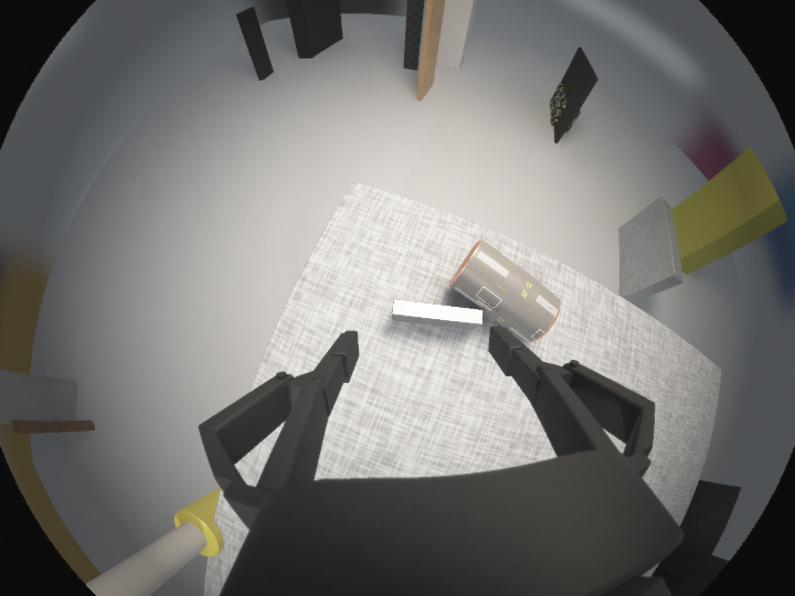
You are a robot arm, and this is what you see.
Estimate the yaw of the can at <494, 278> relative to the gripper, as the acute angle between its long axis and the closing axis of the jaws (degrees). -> 37 deg
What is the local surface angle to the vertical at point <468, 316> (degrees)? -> 89 deg
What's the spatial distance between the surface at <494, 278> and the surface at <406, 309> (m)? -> 0.096m
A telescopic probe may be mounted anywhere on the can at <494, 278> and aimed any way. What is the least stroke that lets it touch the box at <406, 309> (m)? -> 0.004m
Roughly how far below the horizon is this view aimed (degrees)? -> 75 deg
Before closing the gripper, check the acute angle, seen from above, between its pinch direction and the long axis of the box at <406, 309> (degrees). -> 8 deg
